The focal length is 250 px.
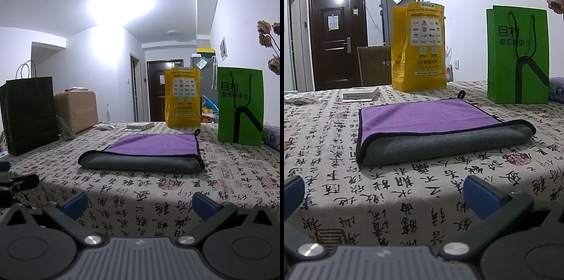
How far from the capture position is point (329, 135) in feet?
1.445

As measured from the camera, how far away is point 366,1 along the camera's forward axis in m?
4.271

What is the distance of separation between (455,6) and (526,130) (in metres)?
2.070

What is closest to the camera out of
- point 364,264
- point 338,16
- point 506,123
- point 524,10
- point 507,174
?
point 364,264

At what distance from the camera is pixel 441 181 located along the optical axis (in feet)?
0.966

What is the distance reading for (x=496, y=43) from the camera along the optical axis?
61.6cm

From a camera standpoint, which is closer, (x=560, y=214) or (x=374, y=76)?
(x=560, y=214)

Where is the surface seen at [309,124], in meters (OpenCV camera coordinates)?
(-0.251, -0.032, 0.506)

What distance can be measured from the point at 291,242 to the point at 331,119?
0.524 meters

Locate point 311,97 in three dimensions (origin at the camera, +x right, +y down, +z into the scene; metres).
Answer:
(-0.376, -0.139, 0.763)

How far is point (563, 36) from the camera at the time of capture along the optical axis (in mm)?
912

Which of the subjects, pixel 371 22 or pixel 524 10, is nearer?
pixel 524 10

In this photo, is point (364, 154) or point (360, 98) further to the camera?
point (360, 98)

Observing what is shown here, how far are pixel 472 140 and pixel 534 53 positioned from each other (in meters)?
0.413

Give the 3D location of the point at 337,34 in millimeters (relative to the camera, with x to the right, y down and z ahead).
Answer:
(-1649, -2054, 4341)

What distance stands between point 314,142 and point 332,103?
32.6 cm

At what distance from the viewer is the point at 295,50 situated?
3.615 m

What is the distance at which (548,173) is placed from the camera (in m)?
0.306

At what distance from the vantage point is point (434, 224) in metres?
0.274

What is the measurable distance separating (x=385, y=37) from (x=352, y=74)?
1636 millimetres

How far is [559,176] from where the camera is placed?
1.009 feet

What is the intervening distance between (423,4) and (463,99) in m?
0.345

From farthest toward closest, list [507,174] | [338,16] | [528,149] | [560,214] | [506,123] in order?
[338,16] → [506,123] → [528,149] → [507,174] → [560,214]
